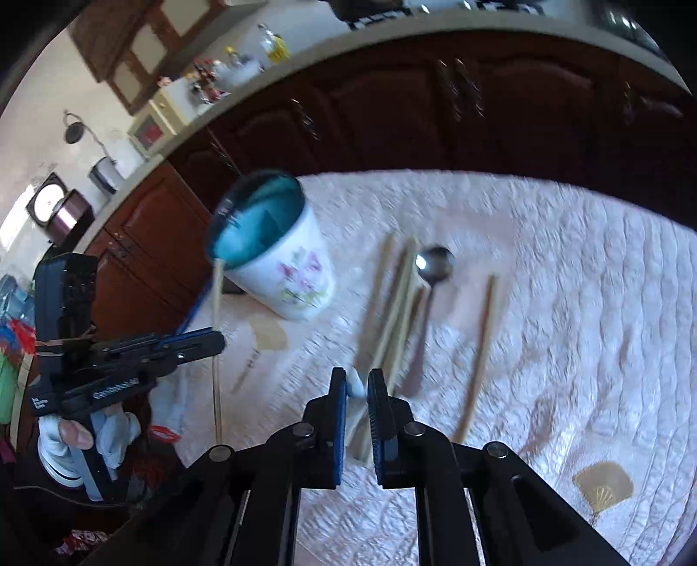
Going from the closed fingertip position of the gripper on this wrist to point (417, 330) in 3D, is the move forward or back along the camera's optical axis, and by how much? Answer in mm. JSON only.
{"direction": "forward", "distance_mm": 114}

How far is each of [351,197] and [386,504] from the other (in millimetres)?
348

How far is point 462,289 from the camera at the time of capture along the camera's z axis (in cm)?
24.6

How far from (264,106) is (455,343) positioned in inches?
30.91

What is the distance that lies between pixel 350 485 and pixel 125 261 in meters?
1.179

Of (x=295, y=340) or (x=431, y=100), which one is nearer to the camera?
(x=295, y=340)

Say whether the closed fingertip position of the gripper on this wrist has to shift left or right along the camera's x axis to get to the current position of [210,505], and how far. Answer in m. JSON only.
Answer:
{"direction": "left", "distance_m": 0.033}

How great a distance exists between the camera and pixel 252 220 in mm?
289

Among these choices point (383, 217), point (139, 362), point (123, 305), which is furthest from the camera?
point (123, 305)

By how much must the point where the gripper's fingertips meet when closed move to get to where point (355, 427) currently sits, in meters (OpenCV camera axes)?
(0.002, 0.061, 0.079)

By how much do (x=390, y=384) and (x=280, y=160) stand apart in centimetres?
81.2

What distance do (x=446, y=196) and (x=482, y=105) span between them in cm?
38.7

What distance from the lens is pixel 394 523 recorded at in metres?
0.155

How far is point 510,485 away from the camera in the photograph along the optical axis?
0.050m

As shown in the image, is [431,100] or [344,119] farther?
[344,119]

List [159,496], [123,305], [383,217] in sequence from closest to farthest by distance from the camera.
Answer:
[159,496], [383,217], [123,305]

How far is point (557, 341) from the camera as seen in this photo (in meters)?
0.182

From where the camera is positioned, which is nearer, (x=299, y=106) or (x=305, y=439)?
(x=305, y=439)

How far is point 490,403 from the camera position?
0.183 m

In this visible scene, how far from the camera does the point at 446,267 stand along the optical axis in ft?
0.841

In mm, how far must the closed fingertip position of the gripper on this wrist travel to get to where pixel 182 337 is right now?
137

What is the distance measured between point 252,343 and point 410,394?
7.89 inches

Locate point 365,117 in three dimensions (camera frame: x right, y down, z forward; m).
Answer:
(0.035, -0.483, 0.551)

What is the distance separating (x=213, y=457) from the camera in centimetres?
6.1

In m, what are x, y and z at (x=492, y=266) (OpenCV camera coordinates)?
(0.142, -0.043, 0.242)

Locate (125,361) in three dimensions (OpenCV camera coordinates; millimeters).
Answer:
(-141, 33, 122)

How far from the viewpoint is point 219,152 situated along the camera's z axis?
0.772 m
